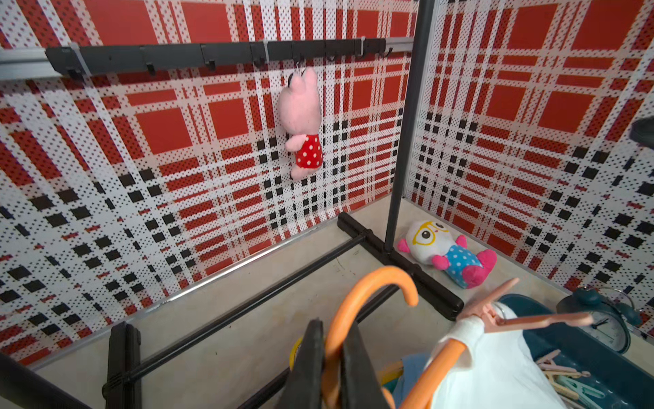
I need to know: is point (153, 71) nearer the camera than point (117, 166) is? Answer yes or no.

Yes

point (317, 105) or point (518, 164) nearer to camera
Reply in plain English.

Point (317, 105) is closest.

Compute the depth of point (371, 244) in camera coordinates. Reply in plain English.

It's roughly 0.620 metres from the lens.

Quick one: depth of point (228, 111)? Reply in plain English.

Somewhere near 0.468 metres.

If I drew a straight line from point (518, 164) to point (228, 111), how long would it be? Reply in plain English.

0.702 metres or so.

From point (317, 105), how far is point (153, 71)? Reply in plain English.

The distance is about 0.269 metres.

Judging from the image, how far is point (371, 244) from point (117, 166)? Reply in plain English.

Around 0.556 metres.

the camera and point (204, 108) more than 0.8 metres apart? Answer yes or no.

No

